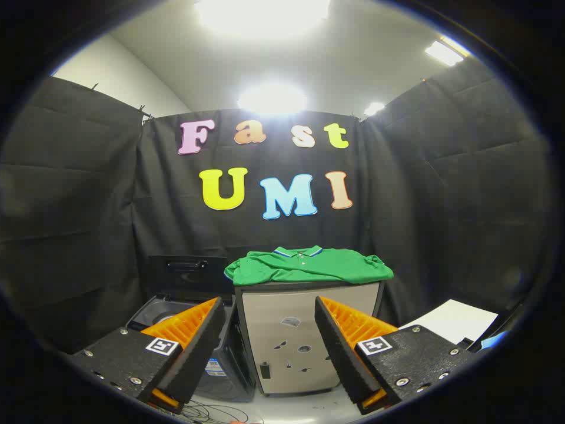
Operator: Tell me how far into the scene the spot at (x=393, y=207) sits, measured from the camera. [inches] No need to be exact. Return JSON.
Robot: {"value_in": 43}
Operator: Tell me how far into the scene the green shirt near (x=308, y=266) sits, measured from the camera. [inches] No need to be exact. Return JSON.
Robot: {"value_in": 19}
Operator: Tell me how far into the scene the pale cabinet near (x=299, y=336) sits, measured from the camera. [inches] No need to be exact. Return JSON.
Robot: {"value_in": 17}
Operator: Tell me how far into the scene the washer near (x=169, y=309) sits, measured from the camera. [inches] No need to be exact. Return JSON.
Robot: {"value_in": 23}
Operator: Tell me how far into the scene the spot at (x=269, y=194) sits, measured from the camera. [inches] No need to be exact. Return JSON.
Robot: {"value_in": 49}
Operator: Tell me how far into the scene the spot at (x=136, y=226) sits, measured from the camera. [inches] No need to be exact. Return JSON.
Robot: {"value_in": 37}
